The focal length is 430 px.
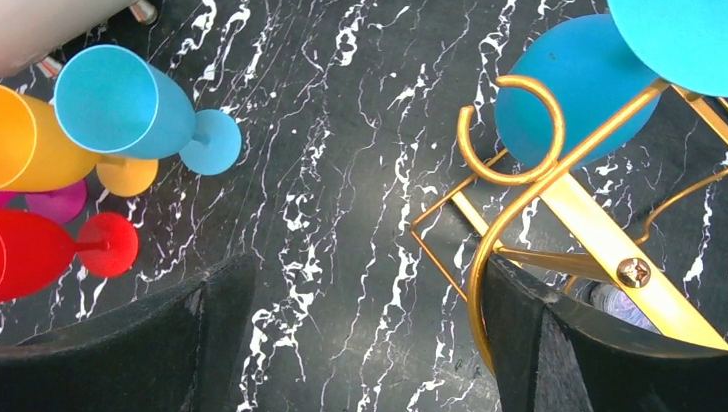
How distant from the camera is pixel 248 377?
480 millimetres

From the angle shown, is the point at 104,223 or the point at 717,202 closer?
the point at 717,202

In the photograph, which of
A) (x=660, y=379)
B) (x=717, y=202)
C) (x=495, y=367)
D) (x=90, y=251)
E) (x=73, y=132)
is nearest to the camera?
(x=660, y=379)

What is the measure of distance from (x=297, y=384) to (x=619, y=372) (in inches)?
18.12

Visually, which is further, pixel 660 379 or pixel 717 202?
pixel 717 202

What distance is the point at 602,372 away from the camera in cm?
6.5

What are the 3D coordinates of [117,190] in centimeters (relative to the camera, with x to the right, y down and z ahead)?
(-28.2, -1.8, 51.0)

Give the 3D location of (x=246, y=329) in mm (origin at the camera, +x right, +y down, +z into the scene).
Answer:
(-129, 136, 484)

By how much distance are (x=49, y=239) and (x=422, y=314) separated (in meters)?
0.353

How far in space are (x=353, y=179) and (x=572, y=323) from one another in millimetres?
403

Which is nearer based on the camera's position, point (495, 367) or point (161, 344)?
point (161, 344)

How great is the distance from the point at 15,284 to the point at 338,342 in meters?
0.287

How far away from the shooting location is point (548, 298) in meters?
0.097

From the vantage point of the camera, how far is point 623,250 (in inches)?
6.92

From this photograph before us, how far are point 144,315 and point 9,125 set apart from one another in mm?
414

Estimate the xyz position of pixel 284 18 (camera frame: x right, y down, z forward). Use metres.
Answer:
(-0.090, -0.213, 0.497)

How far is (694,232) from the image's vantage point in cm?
42.7

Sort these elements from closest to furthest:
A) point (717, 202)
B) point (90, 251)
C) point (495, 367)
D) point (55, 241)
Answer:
point (495, 367) → point (55, 241) → point (717, 202) → point (90, 251)

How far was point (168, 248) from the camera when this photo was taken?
500mm

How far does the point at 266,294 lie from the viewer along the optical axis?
483mm

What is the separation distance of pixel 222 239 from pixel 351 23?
0.923 feet

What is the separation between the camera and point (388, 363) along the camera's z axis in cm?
46.1

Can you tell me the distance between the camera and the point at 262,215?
0.488 m
